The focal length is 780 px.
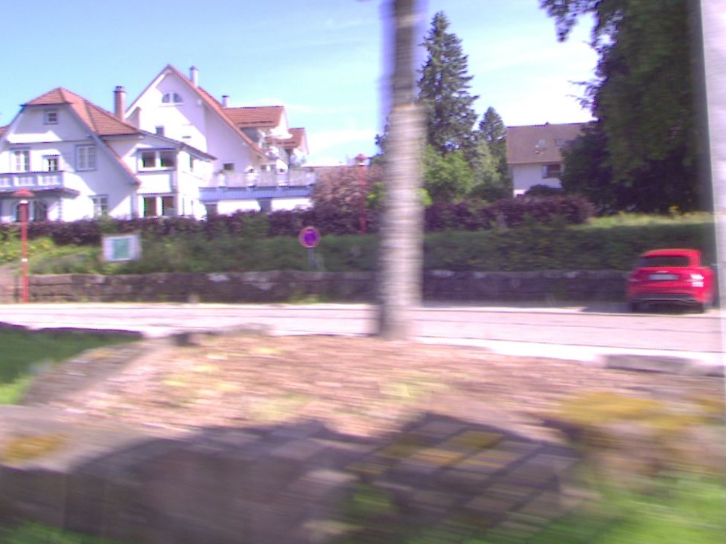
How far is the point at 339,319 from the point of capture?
651 inches

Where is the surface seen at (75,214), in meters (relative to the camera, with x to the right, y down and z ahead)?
(-16.11, -3.20, 45.81)

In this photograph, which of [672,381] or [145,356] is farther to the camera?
[145,356]

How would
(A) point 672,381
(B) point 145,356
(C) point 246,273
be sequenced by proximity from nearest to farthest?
1. (A) point 672,381
2. (B) point 145,356
3. (C) point 246,273

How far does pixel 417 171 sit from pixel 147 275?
21702 mm

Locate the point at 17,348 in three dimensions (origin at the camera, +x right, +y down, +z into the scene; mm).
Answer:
(-3401, 719, 8114)

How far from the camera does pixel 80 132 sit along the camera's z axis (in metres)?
45.8

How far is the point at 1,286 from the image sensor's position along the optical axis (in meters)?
26.6

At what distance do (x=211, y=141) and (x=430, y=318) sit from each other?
49.4 m

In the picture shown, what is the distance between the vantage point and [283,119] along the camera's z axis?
6742 cm

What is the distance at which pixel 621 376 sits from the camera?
5.30 metres

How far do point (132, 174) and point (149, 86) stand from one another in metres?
19.9

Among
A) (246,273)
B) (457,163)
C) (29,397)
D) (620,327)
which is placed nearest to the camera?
(29,397)

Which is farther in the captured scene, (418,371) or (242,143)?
(242,143)

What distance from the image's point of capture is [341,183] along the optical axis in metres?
43.6

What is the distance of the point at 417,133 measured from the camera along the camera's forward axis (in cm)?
588

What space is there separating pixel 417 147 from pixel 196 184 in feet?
142

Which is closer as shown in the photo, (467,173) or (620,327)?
(620,327)

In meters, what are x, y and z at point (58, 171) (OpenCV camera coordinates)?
(-16.48, -5.28, 44.18)

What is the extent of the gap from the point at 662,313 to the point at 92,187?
36.4 meters

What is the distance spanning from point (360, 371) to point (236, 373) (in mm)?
773

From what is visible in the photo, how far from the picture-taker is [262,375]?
189 inches

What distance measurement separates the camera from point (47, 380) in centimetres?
554
